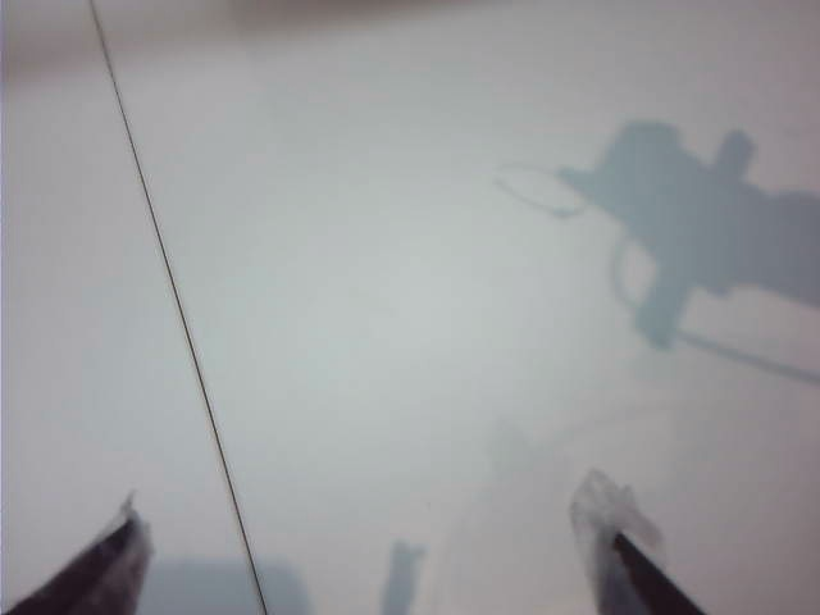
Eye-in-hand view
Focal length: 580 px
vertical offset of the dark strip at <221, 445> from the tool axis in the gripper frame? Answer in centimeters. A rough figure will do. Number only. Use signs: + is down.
12
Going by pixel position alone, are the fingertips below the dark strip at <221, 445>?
yes
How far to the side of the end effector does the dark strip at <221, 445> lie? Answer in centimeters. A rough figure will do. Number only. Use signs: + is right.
-9
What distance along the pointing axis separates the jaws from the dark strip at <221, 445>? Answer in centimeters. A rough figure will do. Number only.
15
